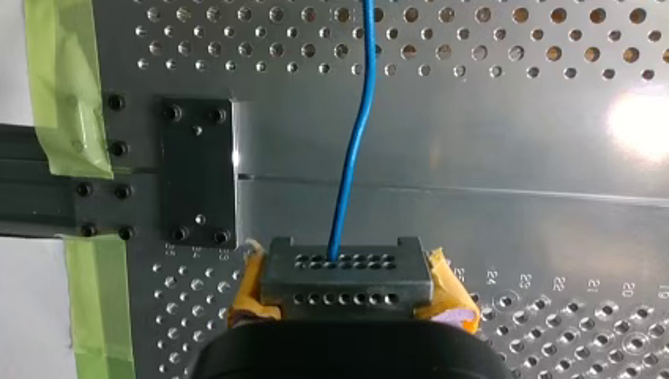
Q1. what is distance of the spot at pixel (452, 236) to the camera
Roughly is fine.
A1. About 30 centimeters

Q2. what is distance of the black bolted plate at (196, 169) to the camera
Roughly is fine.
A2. About 32 centimeters

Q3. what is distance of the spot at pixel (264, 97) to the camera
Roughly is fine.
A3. About 30 centimeters

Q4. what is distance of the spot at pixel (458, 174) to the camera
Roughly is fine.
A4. About 29 centimeters

